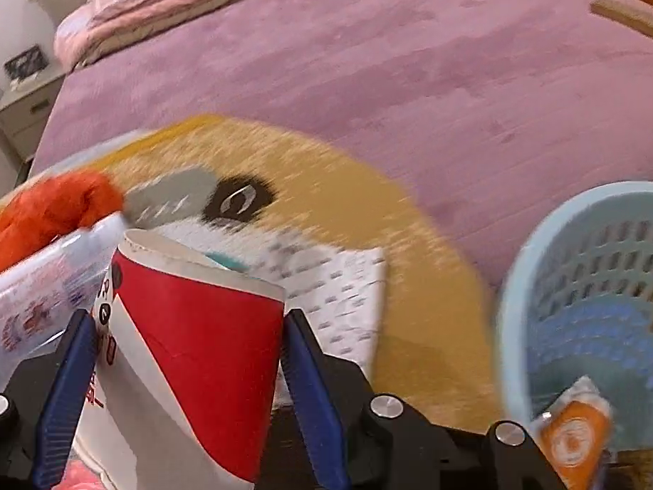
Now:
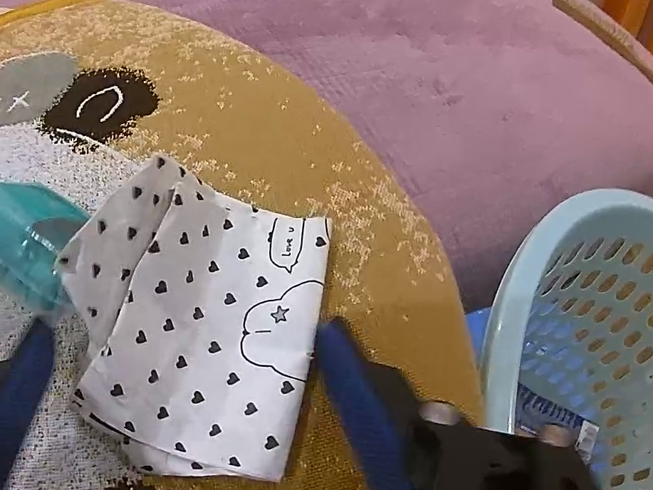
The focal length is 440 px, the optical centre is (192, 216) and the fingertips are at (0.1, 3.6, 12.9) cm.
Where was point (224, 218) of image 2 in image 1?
[324, 256]
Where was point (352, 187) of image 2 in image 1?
[397, 228]
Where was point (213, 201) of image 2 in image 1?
[318, 248]
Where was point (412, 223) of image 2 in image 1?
[435, 242]
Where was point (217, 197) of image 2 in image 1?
[319, 246]
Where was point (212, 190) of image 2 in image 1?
[316, 242]
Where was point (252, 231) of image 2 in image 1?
[340, 262]
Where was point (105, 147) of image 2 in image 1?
[248, 227]
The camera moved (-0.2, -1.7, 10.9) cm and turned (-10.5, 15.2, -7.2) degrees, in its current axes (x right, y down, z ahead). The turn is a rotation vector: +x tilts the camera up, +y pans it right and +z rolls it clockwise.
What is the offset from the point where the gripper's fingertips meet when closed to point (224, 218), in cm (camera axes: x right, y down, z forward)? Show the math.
In image 1: (324, 256)
Lens distortion: too large to triangulate
Depth by eye ≈ 13.9 cm
Right of the camera = (x - centre x) × depth / focal length = (224 - 192) × 13.9 / 440 = 1.0 cm
Down from the camera = (y - centre y) × depth / focal length = (218 - 216) × 13.9 / 440 = 0.1 cm
From the fingertips = (right, down, depth) - fingertips = (1.0, 0.1, 13.9) - (0.1, 3.6, 12.9) = (0.9, -3.5, 1.0) cm
Between the fingers? no
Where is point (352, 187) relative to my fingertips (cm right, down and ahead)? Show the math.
In image 1: (397, 228)
Lens distortion: too large to triangulate
Depth by eye ≈ 14.9 cm
Right of the camera ≈ 5.7 cm
Down from the camera ≈ -1.0 cm
From the fingertips = (right, down, depth) - fingertips = (5.7, -1.0, 14.9) - (0.1, 3.6, 12.9) = (5.6, -4.6, 2.0) cm
Between the fingers? no
